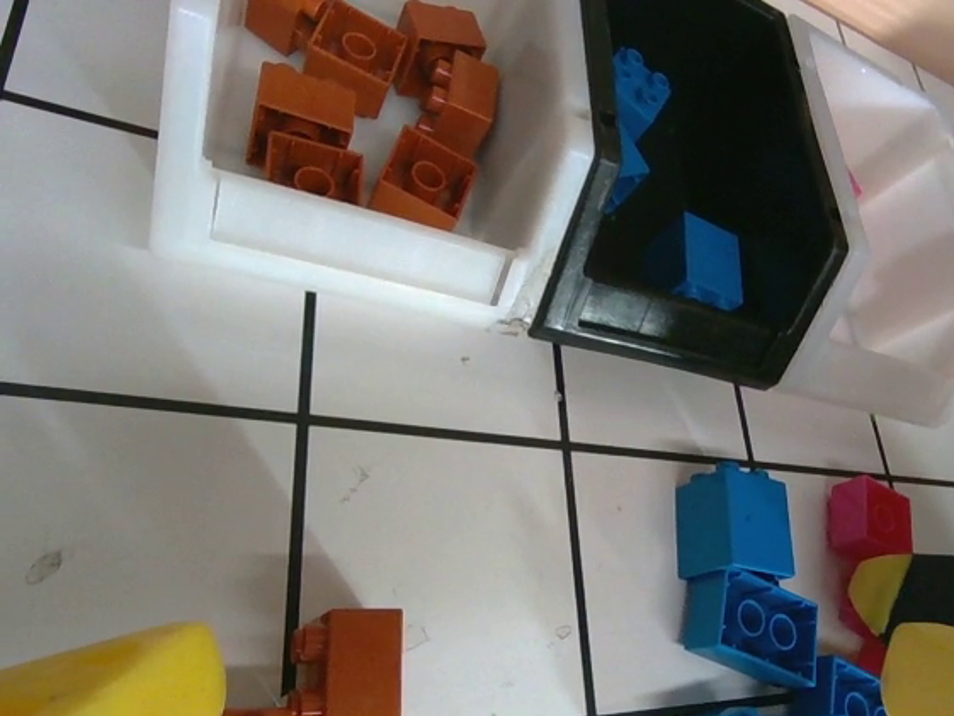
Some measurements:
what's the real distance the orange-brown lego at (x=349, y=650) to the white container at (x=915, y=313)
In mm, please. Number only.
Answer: 335
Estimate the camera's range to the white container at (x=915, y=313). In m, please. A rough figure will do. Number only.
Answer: 0.36
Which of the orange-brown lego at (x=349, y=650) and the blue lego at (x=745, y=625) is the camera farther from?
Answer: blue lego
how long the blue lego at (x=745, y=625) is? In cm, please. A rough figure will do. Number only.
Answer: 5
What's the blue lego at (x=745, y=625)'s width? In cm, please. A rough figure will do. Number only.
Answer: 4
